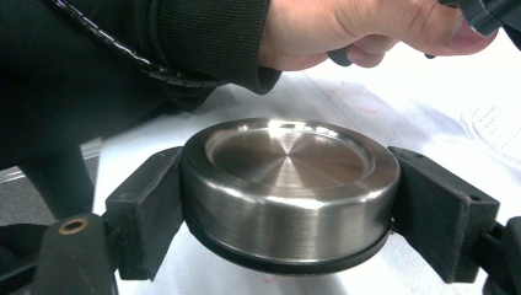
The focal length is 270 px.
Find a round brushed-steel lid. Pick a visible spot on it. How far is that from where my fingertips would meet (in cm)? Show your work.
Where the fingertips would meet: at (281, 162), depth ~ 11.2 cm
Round brushed-steel lid: at (290, 181), depth ~ 8.1 cm
Forward = object depth - fingertip depth = 8.1 - 11.2 = -3.1 cm
Right of the fingertips ~ 0.0 cm
Down from the fingertips ~ 0.4 cm
Total distance = sqrt(forward**2 + right**2 + down**2) = sqrt((-3.1)**2 + 0.0**2 + 0.4**2) = 3.1 cm
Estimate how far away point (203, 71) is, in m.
0.187
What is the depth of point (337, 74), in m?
0.271
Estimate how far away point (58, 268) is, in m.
0.049
